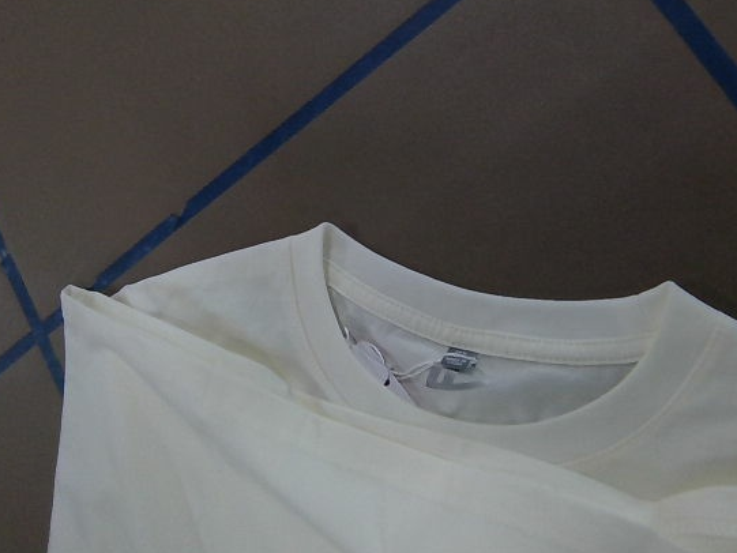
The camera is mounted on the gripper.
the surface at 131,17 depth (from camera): 386 mm
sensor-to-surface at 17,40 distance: 422 mm
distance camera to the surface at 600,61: 282 mm
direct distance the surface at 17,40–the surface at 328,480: 353 mm
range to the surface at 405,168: 316 mm
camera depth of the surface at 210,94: 362 mm
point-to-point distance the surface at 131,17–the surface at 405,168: 206 mm
